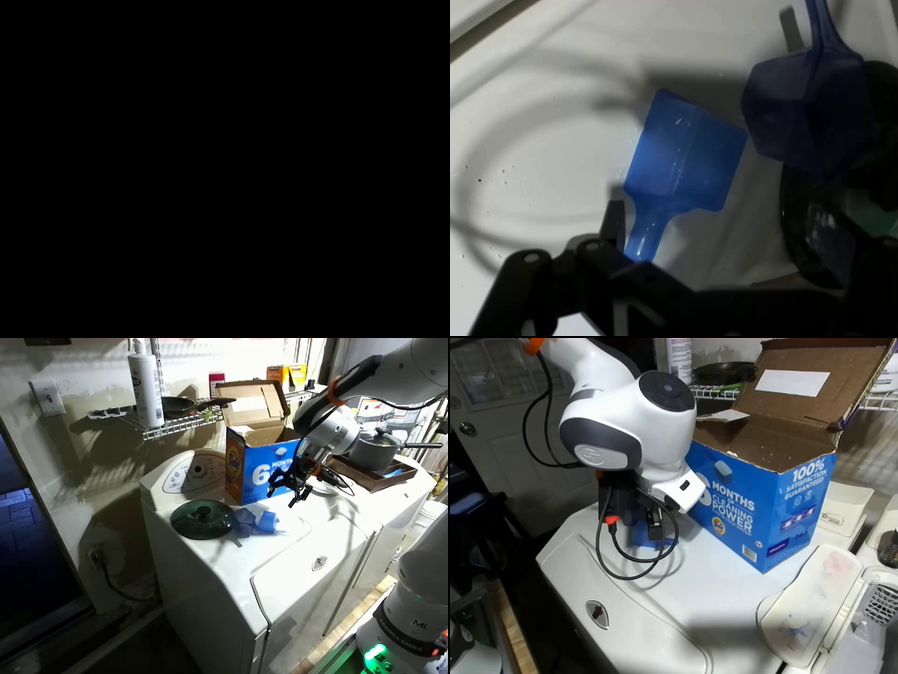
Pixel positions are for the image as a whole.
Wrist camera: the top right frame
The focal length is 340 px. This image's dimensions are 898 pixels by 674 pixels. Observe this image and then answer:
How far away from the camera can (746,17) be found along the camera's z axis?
10.46 inches

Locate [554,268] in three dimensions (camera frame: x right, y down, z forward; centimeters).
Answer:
(-3.9, 3.2, 10.7)

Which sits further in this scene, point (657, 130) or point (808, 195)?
point (808, 195)

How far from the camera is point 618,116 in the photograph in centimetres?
22.4

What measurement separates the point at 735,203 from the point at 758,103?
0.277 feet

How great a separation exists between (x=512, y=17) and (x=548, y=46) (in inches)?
1.02

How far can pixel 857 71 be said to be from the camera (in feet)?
0.813

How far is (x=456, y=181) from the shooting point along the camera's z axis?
179 mm

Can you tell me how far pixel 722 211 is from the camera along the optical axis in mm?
286

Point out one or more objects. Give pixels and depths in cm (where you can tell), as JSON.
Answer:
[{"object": "darker blue faceted scoop", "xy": [807, 107], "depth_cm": 23.2}, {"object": "cup", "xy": [684, 154]}]

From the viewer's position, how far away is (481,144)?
0.184m

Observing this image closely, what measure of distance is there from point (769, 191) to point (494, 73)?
0.776 ft

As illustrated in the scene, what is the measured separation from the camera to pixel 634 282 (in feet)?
0.292

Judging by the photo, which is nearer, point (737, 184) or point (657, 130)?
point (657, 130)

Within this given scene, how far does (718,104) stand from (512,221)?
16.7cm

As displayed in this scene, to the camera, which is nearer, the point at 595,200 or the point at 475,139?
the point at 475,139

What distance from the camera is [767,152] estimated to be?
0.282m

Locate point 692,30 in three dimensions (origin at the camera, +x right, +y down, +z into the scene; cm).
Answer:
(1.3, -9.7, 24.4)
